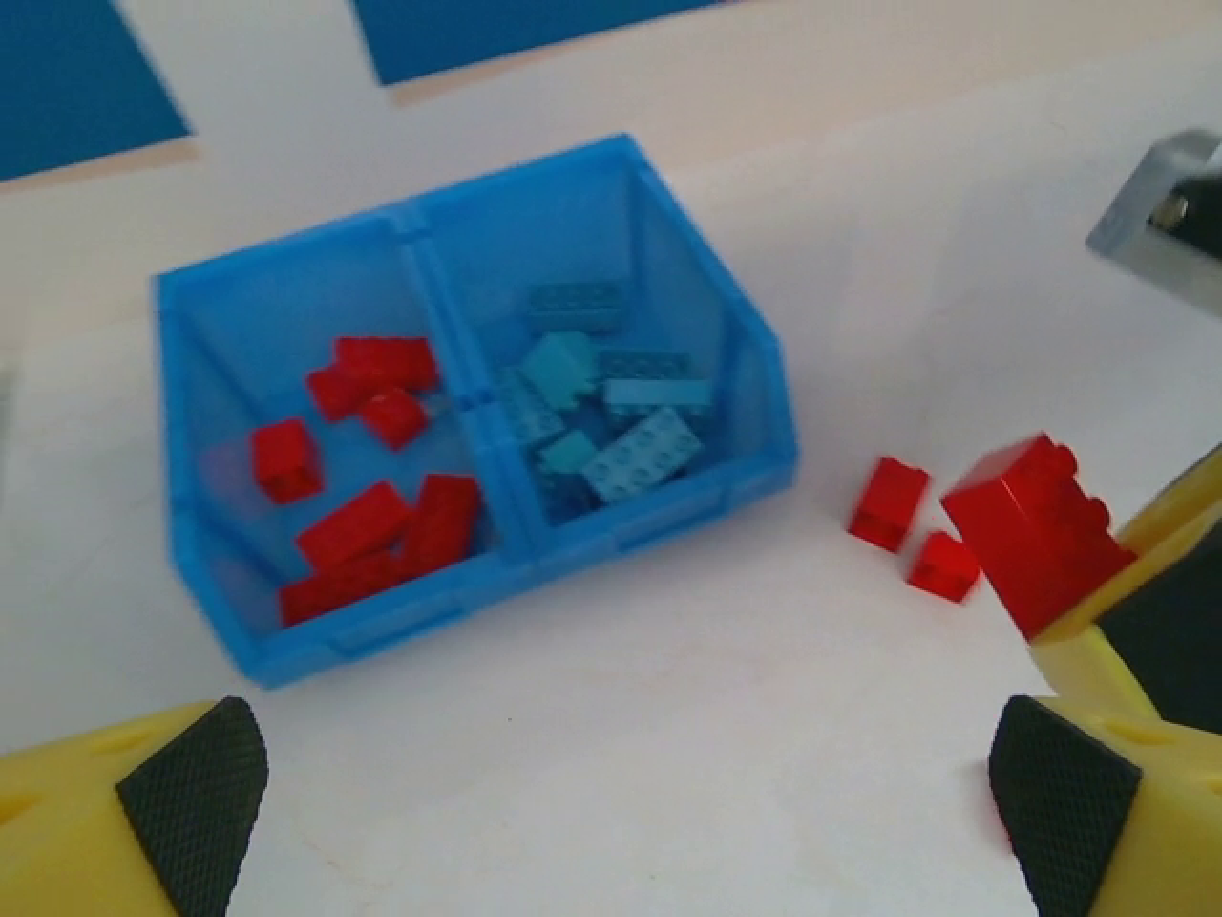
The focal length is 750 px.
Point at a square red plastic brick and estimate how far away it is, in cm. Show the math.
Location: (371, 520)
Edge pixels: (312, 560), (404, 501)
Size in the image = √((404 - 312)² + (560 - 501)²) = 109 px
Actual size ≈ 6.1 cm
Distance from the camera = focal length · actual size / size in the image = 750 · 6.1 / 109 = 42.0 cm
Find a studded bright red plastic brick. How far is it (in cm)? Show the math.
Location: (287, 463)
Edge pixels: (272, 424), (297, 499)
Size in the image = √((297 - 272)² + (499 - 424)²) = 79 px
Actual size ≈ 4.9 cm
Distance from the camera = focal length · actual size / size in the image = 750 · 4.9 / 79 = 46.5 cm
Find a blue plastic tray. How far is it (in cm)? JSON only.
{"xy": [569, 224], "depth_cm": 50.1}
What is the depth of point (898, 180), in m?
0.61
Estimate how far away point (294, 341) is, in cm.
49.6
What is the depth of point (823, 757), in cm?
37.1
